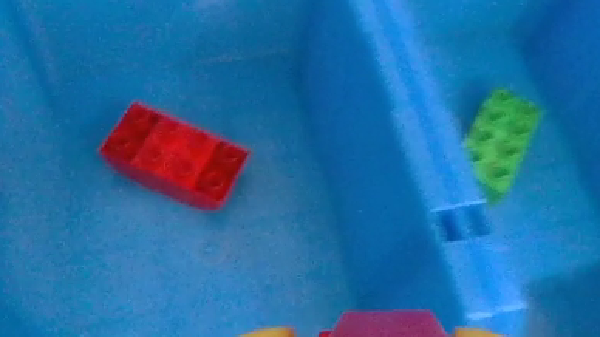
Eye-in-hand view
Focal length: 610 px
> To back away from the red lego at (158, 150), should the gripper move toward the left or right side of the image? Return JSON.
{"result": "right"}
> Suppose the red lego at (158, 150) gets bumped rightward in the photo. Does that move it toward the centre? Return JSON.
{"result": "yes"}
